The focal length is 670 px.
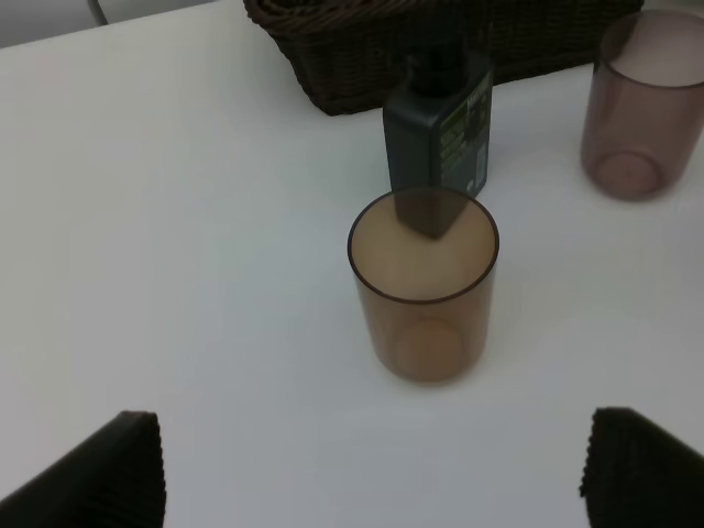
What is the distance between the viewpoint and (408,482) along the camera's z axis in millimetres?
348

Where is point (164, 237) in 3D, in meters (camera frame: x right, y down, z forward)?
(-0.131, -0.016, 0.473)

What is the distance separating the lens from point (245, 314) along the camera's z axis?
1.394 feet

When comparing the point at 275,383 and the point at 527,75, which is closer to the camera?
the point at 275,383

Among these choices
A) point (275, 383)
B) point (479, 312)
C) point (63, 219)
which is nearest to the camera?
point (479, 312)

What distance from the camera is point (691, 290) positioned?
0.391 metres

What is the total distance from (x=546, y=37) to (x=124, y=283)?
13.62 inches

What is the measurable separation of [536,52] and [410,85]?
175mm

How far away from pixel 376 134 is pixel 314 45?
0.275 ft

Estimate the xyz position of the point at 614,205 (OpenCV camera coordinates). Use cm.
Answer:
(17.0, -3.5, 43.6)

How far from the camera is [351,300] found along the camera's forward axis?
0.420 meters

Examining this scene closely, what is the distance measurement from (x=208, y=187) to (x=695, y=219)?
1.083ft

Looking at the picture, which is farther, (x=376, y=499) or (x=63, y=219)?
(x=63, y=219)

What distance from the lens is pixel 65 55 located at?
619 millimetres

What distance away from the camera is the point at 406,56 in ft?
1.173

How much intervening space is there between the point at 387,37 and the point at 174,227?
19.9 cm

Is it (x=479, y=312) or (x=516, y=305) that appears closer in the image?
(x=479, y=312)

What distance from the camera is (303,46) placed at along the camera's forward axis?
1.495 feet

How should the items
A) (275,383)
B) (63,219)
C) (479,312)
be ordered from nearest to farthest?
(479,312), (275,383), (63,219)

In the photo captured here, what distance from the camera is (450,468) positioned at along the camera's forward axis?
349mm

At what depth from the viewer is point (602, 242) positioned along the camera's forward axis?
0.419m

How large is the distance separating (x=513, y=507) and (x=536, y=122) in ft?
0.911

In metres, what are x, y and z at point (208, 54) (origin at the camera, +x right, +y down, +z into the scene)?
(-0.125, -0.181, 0.592)
